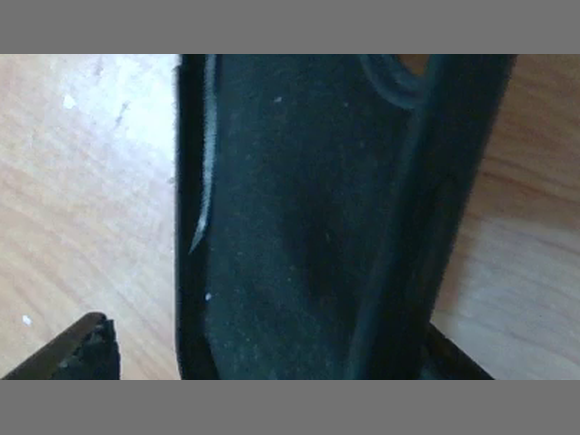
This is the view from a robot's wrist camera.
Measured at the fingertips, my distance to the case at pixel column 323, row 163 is three centimetres.
